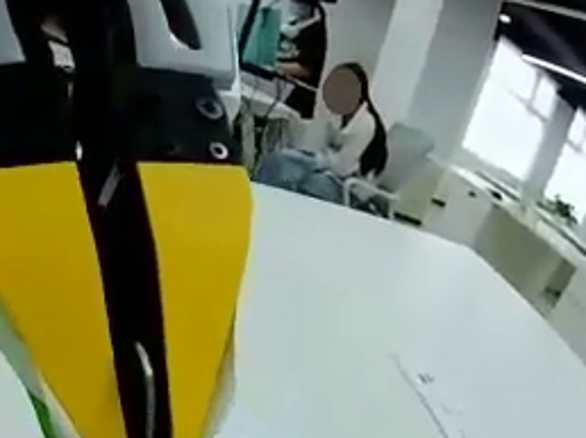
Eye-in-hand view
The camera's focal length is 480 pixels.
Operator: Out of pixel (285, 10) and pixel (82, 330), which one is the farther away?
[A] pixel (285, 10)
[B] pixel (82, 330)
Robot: A
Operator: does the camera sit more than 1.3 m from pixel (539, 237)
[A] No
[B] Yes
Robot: B
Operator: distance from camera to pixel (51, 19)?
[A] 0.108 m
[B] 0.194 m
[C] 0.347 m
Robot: A
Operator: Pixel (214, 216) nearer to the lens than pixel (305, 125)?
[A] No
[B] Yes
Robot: B
